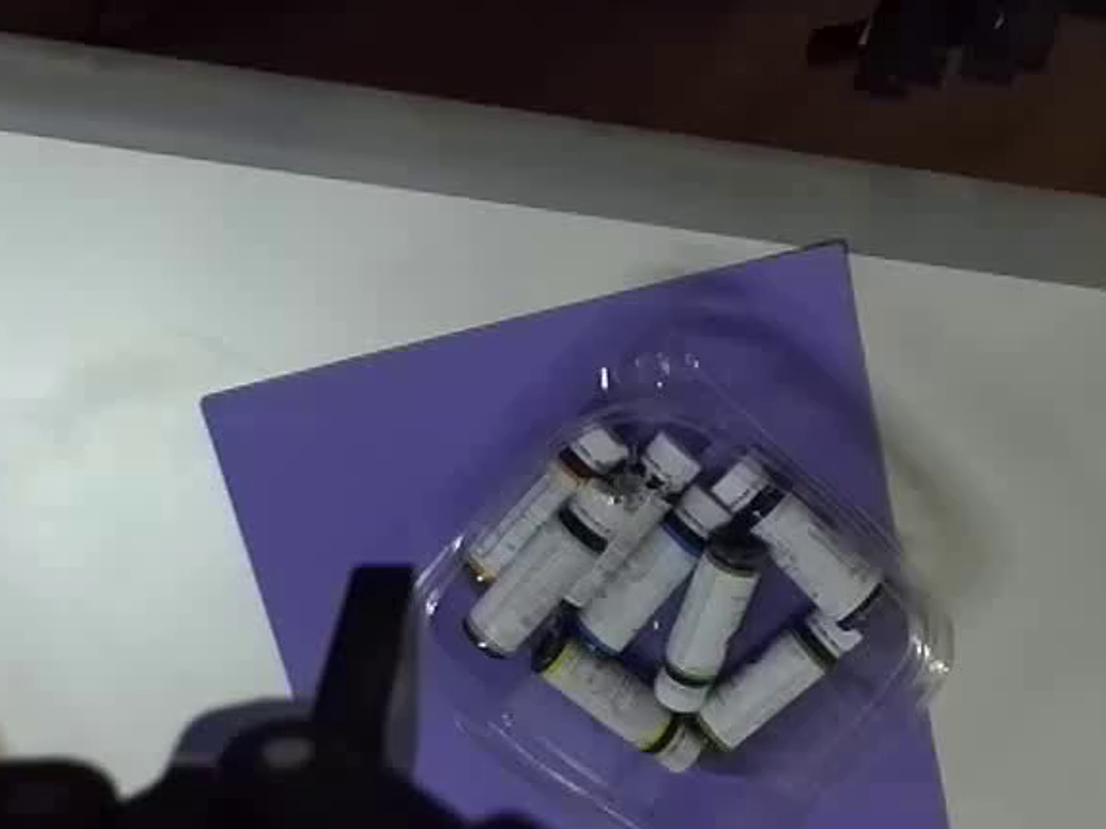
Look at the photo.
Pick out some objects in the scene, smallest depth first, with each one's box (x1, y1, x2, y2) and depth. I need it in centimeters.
- small white bottle: [465, 481, 631, 658], 53.8 cm
- small white bottle: [465, 425, 629, 585], 54.1 cm
- small white bottle: [564, 431, 700, 610], 54.5 cm
- small white bottle: [654, 535, 764, 714], 54.7 cm
- small white bottle: [752, 492, 883, 623], 54.8 cm
- small white bottle: [579, 456, 767, 654], 55.2 cm
- small white bottle: [696, 612, 864, 750], 56.9 cm
- small white bottle: [540, 637, 704, 773], 57.0 cm

